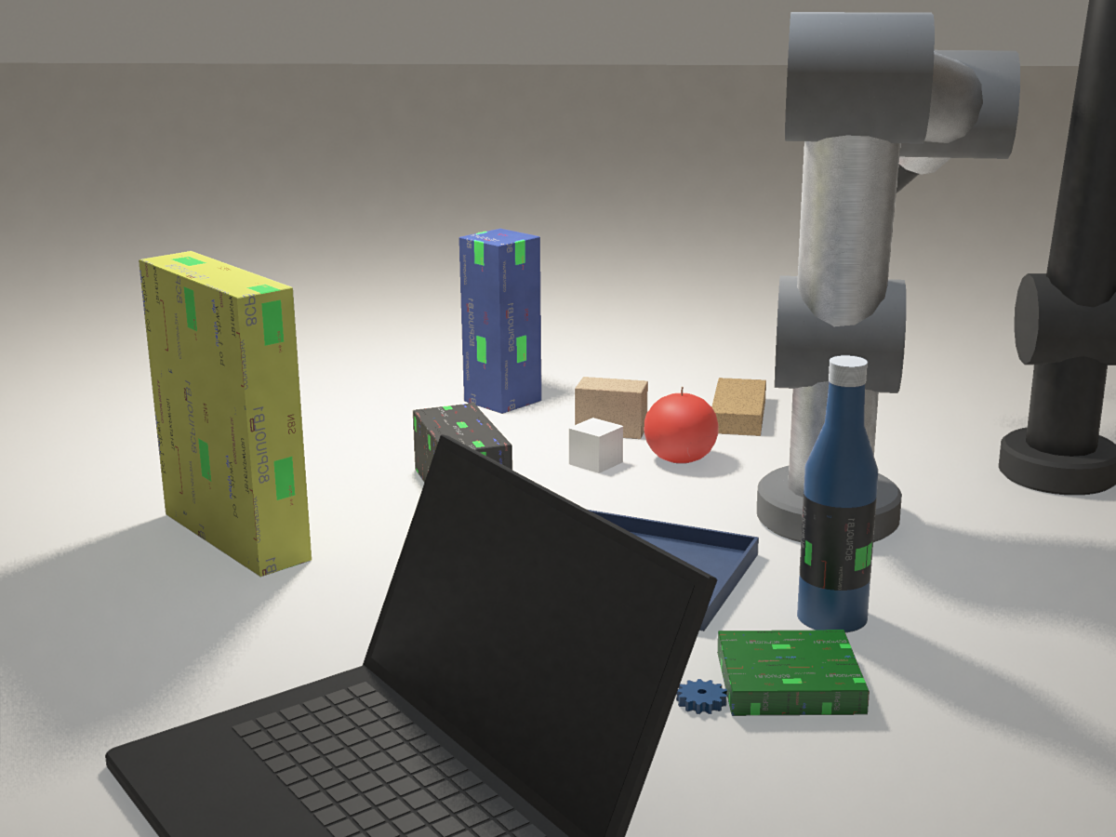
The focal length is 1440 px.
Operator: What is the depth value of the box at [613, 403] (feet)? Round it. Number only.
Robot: 5
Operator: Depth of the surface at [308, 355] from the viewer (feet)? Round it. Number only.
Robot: 6
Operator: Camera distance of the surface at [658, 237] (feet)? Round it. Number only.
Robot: 9
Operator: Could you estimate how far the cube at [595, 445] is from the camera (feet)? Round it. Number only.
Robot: 5
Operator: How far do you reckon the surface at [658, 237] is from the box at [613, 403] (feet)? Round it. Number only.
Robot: 4
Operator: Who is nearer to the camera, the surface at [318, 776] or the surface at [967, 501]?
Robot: surface at [318, 776]
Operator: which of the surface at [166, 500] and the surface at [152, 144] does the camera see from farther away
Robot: surface at [152, 144]
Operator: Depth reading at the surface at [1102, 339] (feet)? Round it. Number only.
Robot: 5
